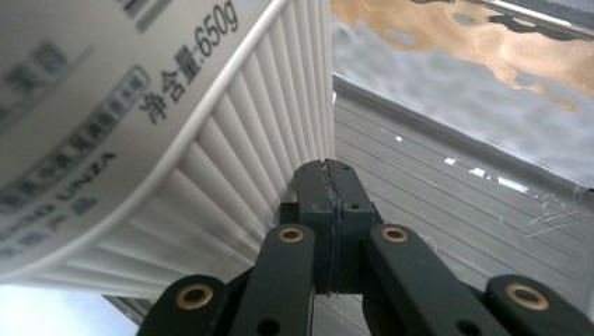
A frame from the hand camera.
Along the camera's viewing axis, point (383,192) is 163 millimeters out.
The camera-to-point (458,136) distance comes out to 174 millimeters.
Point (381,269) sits 63 millimeters from the camera.
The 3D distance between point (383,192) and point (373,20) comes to 87 millimeters.
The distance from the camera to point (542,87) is 129 millimeters.
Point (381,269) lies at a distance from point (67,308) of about 162 millimeters.
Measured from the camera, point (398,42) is 151 millimeters away.
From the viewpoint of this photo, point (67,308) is 148 millimeters away.
